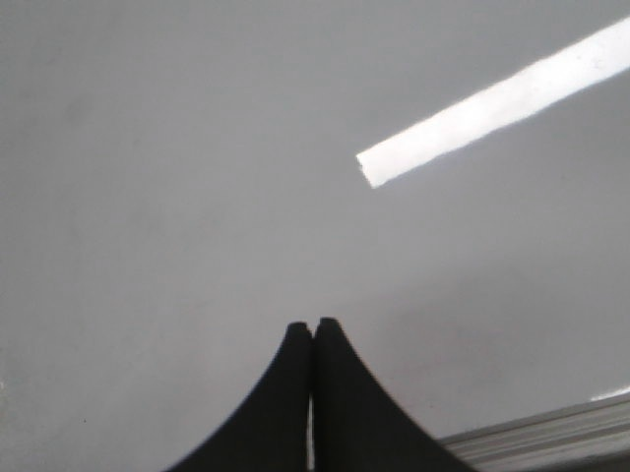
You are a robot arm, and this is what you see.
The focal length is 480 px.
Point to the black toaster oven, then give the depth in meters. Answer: I don't see the black toaster oven anywhere in the frame.
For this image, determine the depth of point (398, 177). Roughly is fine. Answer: 0.23 m
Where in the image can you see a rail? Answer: (552, 433)
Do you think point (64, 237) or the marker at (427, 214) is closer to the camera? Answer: I don't see any marker in this image.
